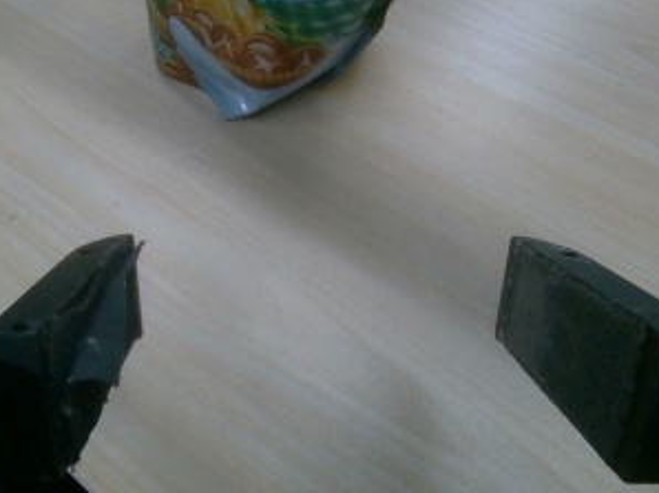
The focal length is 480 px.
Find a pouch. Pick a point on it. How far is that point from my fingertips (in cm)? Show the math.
Where the fingertips would meet: pixel (311, 255), depth ≈ 11.2 cm
Pouch: pixel (270, 29), depth ≈ 14.2 cm
Forward = object depth - fingertip depth = 14.2 - 11.2 = 3.0 cm
Right of the fingertips ≈ -1.0 cm
Down from the fingertips ≈ -6.5 cm
Straight-line distance = √(forward² + right² + down²) = √(3.0² + (-1.0)² + (-6.5)²) = 7.2 cm
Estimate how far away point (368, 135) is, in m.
0.180
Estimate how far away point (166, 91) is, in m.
0.188
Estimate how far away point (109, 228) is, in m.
0.155
